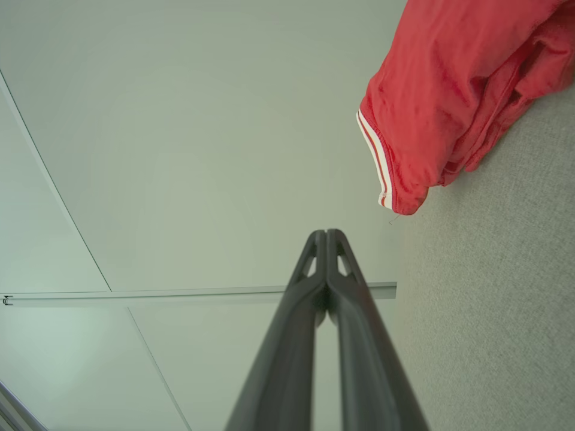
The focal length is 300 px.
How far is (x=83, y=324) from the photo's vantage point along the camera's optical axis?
0.731m

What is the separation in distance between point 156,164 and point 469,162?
0.481 meters

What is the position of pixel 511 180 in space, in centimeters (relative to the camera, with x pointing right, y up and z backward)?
(12.7, 2.0, -15.6)

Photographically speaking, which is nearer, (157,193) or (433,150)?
(433,150)

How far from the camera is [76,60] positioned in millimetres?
468

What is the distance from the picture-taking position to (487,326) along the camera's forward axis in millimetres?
191

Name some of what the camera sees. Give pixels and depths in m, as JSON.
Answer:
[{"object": "garment", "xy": [461, 90], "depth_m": 0.152}]

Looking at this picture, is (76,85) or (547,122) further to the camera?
(76,85)

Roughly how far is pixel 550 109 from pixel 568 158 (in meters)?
0.025

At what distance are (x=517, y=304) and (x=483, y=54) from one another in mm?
140

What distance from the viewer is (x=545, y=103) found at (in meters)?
0.129

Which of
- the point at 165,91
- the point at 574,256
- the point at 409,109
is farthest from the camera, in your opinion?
the point at 165,91

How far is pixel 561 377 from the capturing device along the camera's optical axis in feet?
0.449

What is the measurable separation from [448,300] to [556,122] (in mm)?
163

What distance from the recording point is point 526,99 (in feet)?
0.456

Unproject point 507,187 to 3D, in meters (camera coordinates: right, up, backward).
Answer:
(0.127, 0.017, -0.159)

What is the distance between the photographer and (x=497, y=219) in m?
0.170

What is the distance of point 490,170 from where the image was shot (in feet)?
0.565
